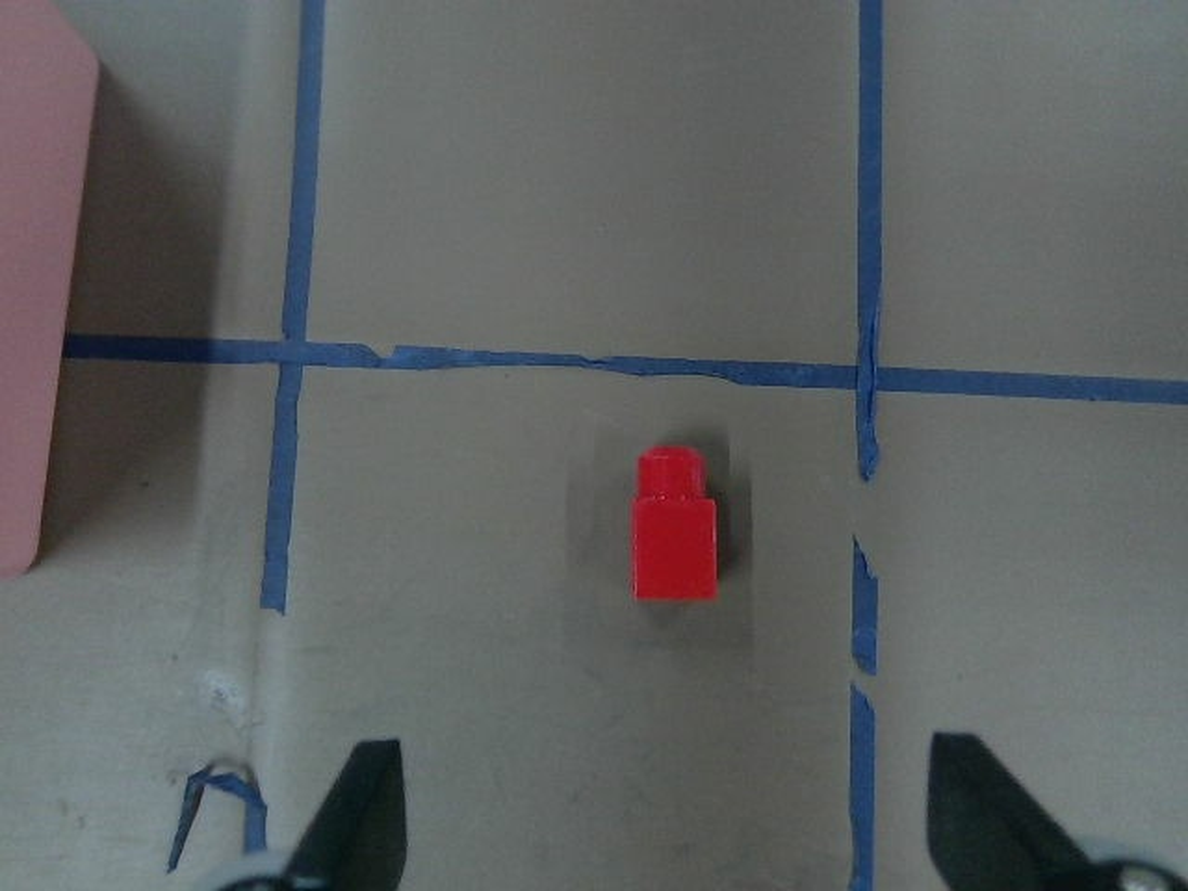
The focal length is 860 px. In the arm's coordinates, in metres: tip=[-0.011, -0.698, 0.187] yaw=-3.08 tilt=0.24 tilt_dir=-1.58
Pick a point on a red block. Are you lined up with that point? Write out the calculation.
Red block: at (674, 518)
Going straight down, the gripper lands at: (623, 649)
Gap right in the image ≈ 0.019 m
Gap up in the image ≈ 0.050 m
Image right, in the arm's axes = (cos(yaw), sin(yaw)) = (cos(-3.08), sin(-3.08)) = (-0.998, -0.062)
Image up, in the arm's axes = (-sin(yaw), cos(yaw)) = (0.062, -0.998)
Move = gap right × image right + gap up × image up = 0.019 × (-0.998, -0.062) + 0.050 × (0.062, -0.998) = (-0.016, -0.051) m
Target = tip + move = (-0.011, -0.698) + (-0.016, -0.051) = (-0.027, -0.749) m
Length of the move = √((-0.016)² + (-0.051)²) = 0.053 m
Lined up (within 0.02 m)? 0.053 ≥ 0.02, so no
